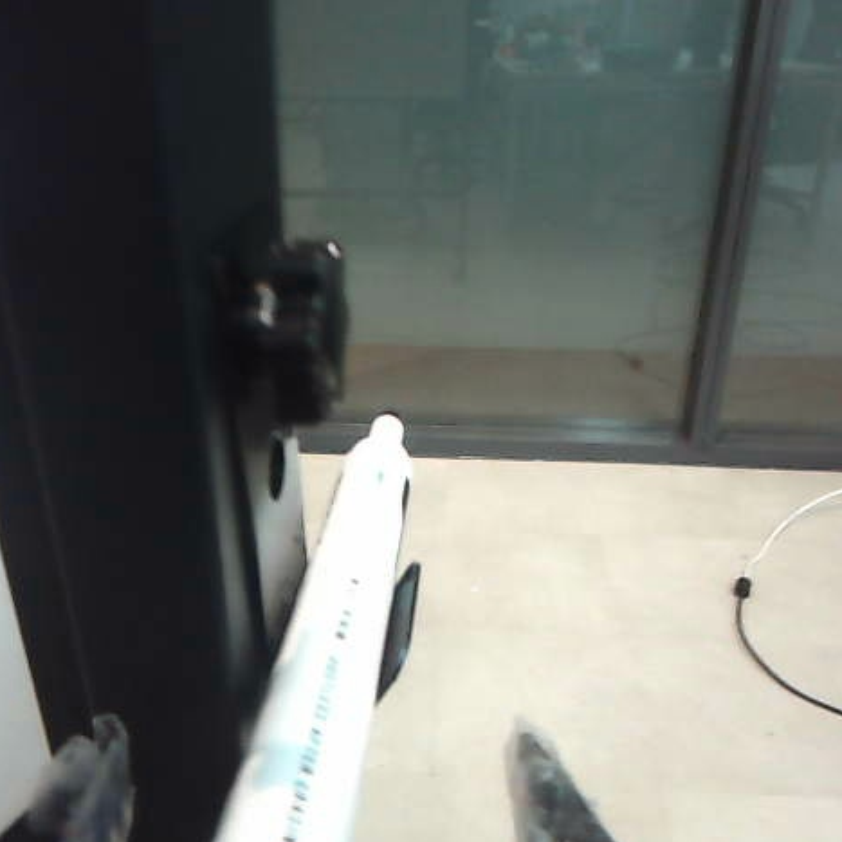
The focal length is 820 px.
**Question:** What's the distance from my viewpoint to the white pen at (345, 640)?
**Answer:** 117 mm.

